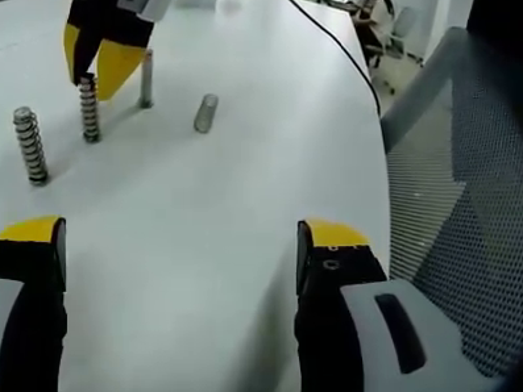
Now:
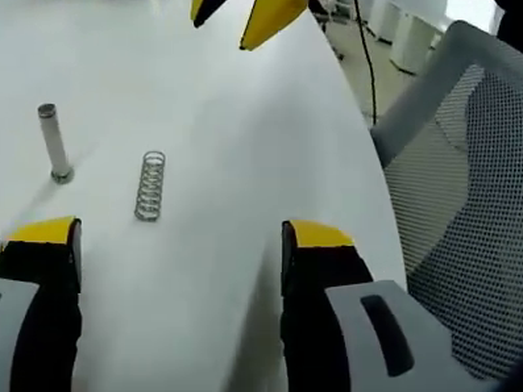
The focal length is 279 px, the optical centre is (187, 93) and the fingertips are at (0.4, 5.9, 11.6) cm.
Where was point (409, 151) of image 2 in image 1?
[408, 141]
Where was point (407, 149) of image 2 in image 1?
[407, 137]
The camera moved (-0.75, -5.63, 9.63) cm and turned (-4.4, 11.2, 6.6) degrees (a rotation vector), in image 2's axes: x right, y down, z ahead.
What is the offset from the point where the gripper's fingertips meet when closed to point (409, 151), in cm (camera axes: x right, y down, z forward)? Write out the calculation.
In image 1: (408, 141)
Lens distortion: large, but it has little effect on this depth
With the camera's turn undone = (408, 141) rotated by (4.4, -11.2, -6.6) degrees = (332, 95)
Disparity in x = 332 - 409 = -77 px
Pixels from centre = 332 - 187 = 145 px
Depth = (focal length * move right - pixels from centre * move ahead) / disparity = (279 * (-0.75) - 145 * 9.63) / (-77) = (-209.25 - 1396.35) / (-77) = -1605.6 / (-77) = 20.9 cm
Right of the camera: about 22.1 cm
Down from the camera: about 5.8 cm
From the fingertips = (right, down, depth) - fingertips = (22.1, 5.8, 20.9) - (0.4, 5.9, 11.6) = (21.7, -0.1, 9.3) cm
Between the fingers? no
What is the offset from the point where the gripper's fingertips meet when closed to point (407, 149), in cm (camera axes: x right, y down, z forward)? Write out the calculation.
In image 1: (407, 137)
Lens distortion: large, but it has little effect on this depth
With the camera's turn undone = (407, 137) rotated by (4.4, -11.2, -6.6) degrees = (331, 92)
Disparity in x = 331 - 407 = -76 px
Pixels from centre = 331 - 187 = 144 px
Depth = (focal length * move right - pixels from centre * move ahead) / disparity = (279 * (-0.75) - 144 * 9.63) / (-76) = (-209.25 - 1386.72) / (-76) = -1595.97 / (-76) = 21.0 cm
Right of the camera: about 22.0 cm
Down from the camera: about 5.6 cm
From the fingertips = (right, down, depth) - fingertips = (22.0, 5.6, 21.0) - (0.4, 5.9, 11.6) = (21.6, -0.3, 9.4) cm
Between the fingers? no
